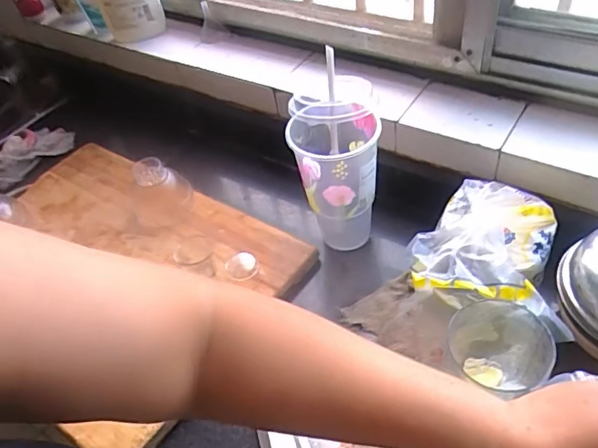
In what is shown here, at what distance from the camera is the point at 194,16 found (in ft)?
3.005

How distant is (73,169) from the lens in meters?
0.869

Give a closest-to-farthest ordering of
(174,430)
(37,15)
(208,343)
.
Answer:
(208,343)
(174,430)
(37,15)

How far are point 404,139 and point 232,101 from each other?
0.303 metres

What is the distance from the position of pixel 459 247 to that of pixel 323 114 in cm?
21.8

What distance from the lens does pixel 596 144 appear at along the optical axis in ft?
2.081

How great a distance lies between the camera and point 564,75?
61.9 cm

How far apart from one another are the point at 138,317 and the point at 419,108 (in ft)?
1.763

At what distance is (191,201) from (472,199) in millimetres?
401

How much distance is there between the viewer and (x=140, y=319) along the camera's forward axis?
0.874ft

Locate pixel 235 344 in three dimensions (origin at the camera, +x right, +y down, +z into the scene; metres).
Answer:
(-0.037, 0.071, 0.304)

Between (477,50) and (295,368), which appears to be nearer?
(295,368)

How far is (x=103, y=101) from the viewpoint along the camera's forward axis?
1040 millimetres

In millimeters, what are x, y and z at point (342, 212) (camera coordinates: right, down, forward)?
(54, -14, 628)

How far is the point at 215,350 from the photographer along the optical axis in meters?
0.302

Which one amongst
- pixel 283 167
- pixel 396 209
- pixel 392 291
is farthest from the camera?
pixel 283 167

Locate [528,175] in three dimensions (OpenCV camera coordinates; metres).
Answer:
(0.273, -0.058, 0.594)

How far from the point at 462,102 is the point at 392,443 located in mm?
510

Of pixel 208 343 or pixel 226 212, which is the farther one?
pixel 226 212

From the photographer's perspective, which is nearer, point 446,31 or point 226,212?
point 446,31

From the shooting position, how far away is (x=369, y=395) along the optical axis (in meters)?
0.308

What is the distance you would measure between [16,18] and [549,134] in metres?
0.982

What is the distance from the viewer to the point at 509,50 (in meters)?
0.630
